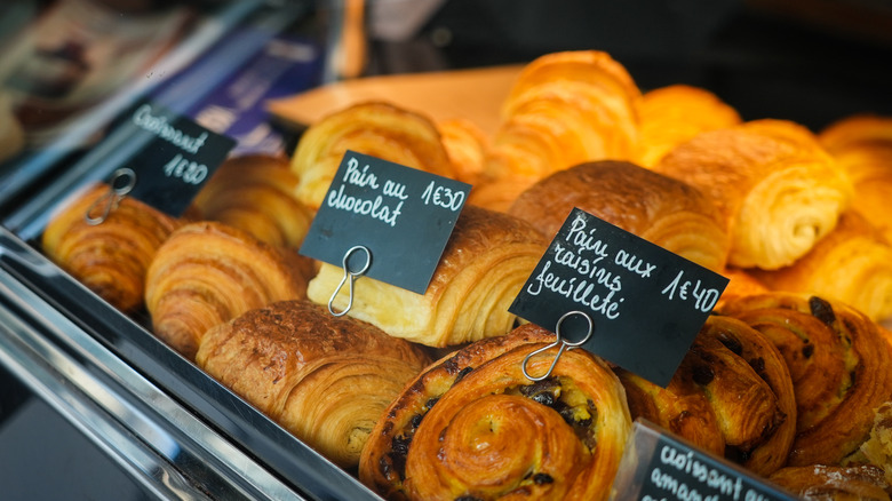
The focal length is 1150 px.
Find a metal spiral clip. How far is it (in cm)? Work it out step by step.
Location: (560, 343)
Opposite edges: (526, 376), (588, 316)
Apparent size = √((588 - 526)² + (376 - 316)²) = 86 px
Real size ≈ 3.7 cm
Depth = focal length · real size / apparent size = 1150 · 3.7 / 86 = 49.5 cm
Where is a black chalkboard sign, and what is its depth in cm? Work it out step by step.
Location: (621, 295)
Opposite edges: (539, 263), (699, 327)
Apparent size = √((699 - 539)² + (327 - 263)²) = 172 px
Real size ≈ 7.3 cm
Depth = focal length · real size / apparent size = 1150 · 7.3 / 172 = 48.8 cm
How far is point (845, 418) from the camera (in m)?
0.526
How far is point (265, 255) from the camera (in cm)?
60.8
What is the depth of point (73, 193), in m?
0.675
